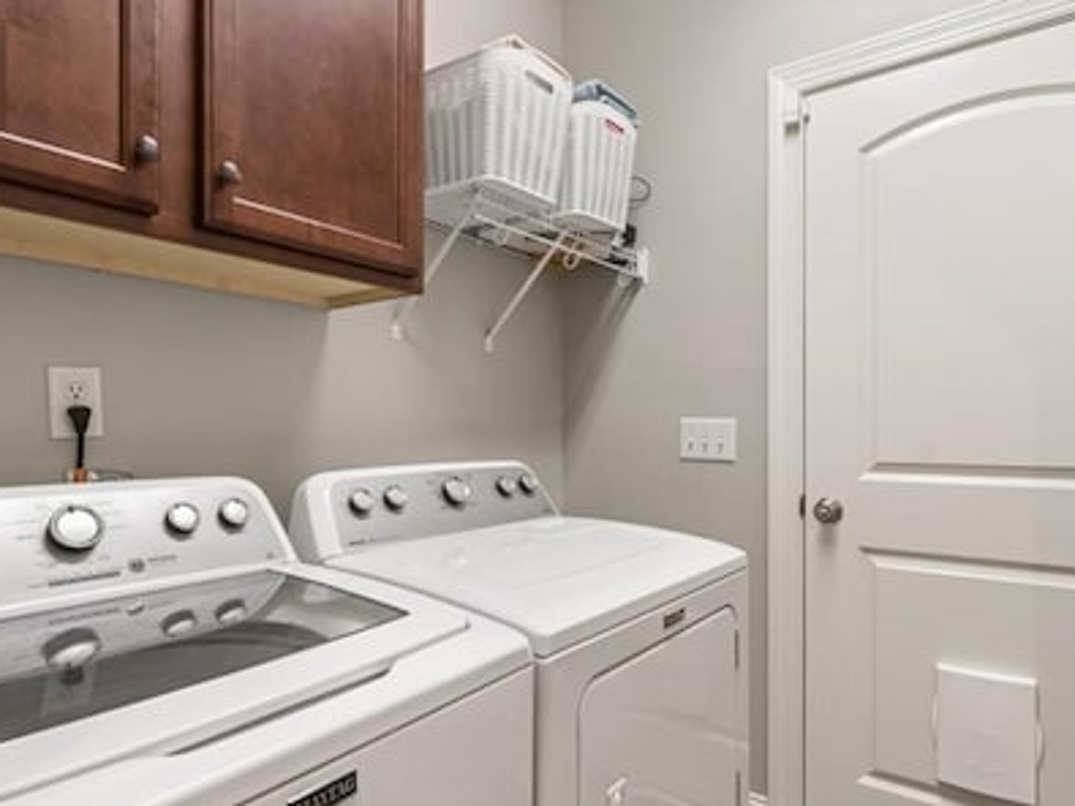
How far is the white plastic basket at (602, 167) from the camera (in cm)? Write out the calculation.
Edges: (607, 104), (591, 233)
True size ≈ 36.1 cm
Apparent size = √((607 − 591)² + (233 − 104)²) = 130 px
Focal length ≈ 690 px
Distance = focal length × true size / apparent size = 690 × 36.1 / 130 = 191.6 cm
